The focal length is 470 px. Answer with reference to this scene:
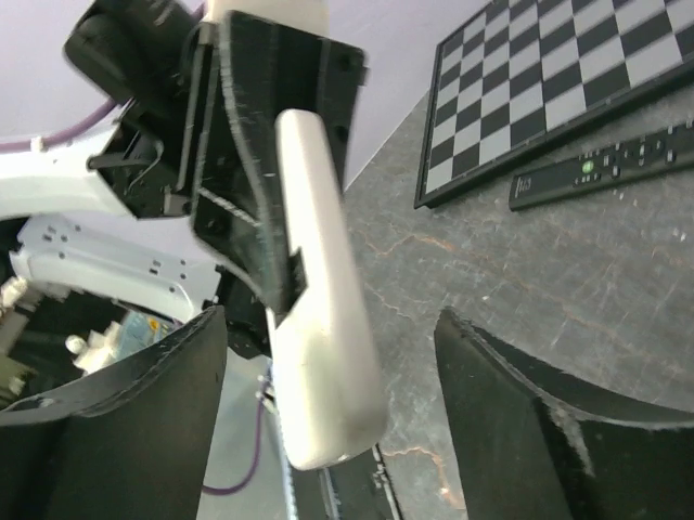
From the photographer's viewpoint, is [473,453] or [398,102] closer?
[473,453]

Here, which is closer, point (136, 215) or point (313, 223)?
point (313, 223)

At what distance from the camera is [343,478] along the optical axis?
0.44m

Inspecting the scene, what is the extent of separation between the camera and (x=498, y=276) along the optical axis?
0.42m

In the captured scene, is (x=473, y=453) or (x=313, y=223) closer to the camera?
(x=473, y=453)

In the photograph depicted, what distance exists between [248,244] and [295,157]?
1.68 inches

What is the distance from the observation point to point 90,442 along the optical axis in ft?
0.21

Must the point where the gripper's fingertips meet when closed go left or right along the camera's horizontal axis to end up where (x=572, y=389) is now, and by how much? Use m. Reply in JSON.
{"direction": "right", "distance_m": 0.045}

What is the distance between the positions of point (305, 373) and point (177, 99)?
0.665 ft

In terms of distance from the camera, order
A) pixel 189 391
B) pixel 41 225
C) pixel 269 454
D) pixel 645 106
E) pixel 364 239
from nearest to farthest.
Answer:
pixel 189 391
pixel 645 106
pixel 41 225
pixel 269 454
pixel 364 239

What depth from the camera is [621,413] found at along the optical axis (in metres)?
0.07

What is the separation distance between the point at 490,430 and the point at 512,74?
495 millimetres

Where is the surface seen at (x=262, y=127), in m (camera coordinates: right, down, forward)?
(-0.034, -0.053, 0.187)

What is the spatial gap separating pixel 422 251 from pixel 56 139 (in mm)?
356

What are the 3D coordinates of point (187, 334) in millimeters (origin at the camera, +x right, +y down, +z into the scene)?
(-39, 18, 114)

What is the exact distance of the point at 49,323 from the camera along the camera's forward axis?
4.302 ft

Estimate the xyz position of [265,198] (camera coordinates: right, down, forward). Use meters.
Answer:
(-0.031, -0.023, 0.176)

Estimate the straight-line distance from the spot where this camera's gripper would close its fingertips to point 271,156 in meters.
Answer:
0.07

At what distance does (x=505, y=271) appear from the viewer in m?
0.41

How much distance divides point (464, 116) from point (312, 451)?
0.48 metres

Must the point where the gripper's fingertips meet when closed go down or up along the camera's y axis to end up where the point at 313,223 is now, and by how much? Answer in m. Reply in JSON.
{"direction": "up", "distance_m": 0.030}

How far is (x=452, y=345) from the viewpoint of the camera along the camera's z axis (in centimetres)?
12.7

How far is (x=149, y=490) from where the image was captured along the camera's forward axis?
8.5 centimetres

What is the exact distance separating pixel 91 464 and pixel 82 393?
0.02 metres

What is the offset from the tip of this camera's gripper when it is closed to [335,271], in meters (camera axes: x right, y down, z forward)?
(0.001, -0.014, 0.001)

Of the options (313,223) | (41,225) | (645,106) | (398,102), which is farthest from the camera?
(398,102)

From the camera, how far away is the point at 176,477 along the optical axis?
0.328ft
